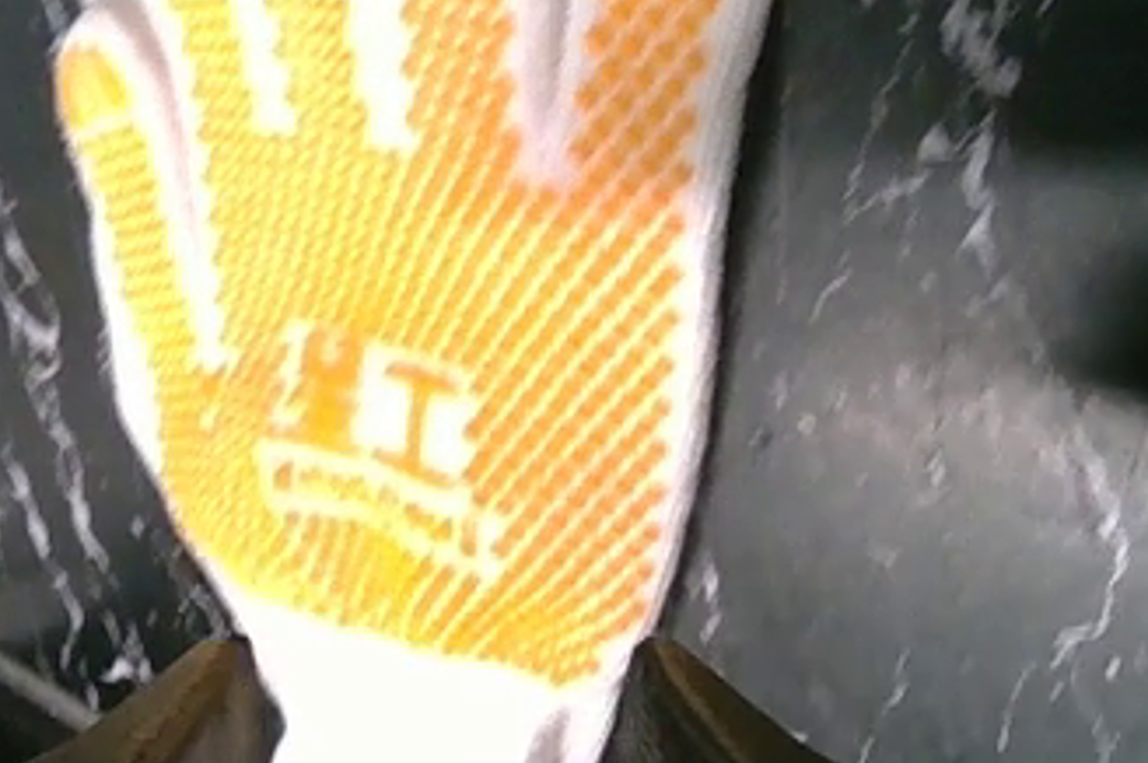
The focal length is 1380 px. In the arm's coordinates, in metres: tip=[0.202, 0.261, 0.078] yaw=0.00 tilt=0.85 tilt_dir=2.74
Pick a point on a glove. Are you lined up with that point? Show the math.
Glove: at (404, 61)
Where the gripper would land if lowered vertically: (792, 456)
Offset right in the picture ≈ -0.058 m
Offset up in the picture ≈ 0.046 m
Picture right, in the arm's axes = (cos(yaw), sin(yaw)) = (cos(0.00), sin(0.00)) = (1.000, 0.000)
Picture up, in the arm's axes = (-sin(yaw), cos(yaw)) = (0.000, 1.000)
Move = offset right × picture right + offset up × picture up = -0.058 × (1.000, 0.000) + 0.046 × (0.000, 1.000) = (-0.058, 0.046) m
Target = tip + move = (0.202, 0.261) + (-0.058, 0.046) = (0.144, 0.307) m
Length of the move = √((-0.058)² + 0.046²) = 0.074 m
Lined up (within 0.02 m)? 0.074 ≥ 0.02, so no
